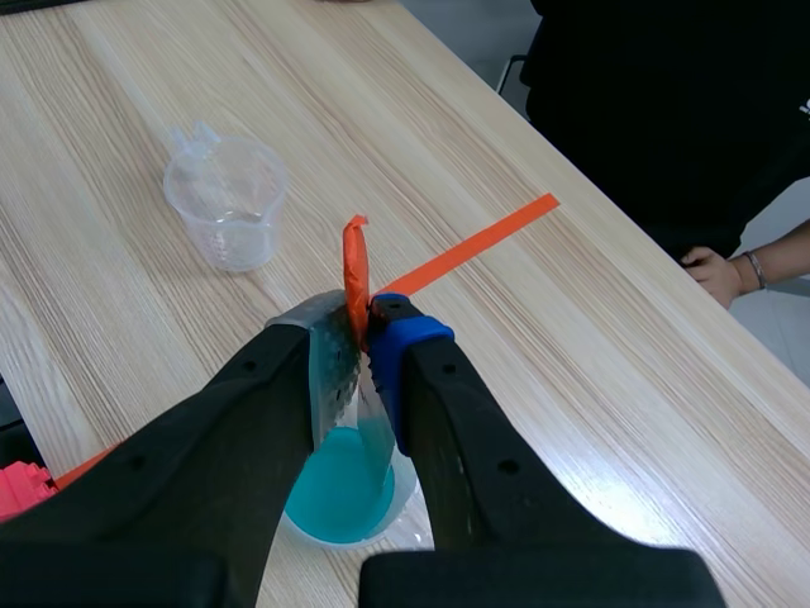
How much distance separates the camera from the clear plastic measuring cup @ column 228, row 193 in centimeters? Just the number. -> 47.0
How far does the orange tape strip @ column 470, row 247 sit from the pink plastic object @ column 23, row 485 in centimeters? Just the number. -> 41.0
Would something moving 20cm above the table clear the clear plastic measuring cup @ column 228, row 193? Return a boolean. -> True
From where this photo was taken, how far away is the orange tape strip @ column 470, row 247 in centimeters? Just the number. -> 51.2
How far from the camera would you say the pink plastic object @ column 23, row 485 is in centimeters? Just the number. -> 32.5
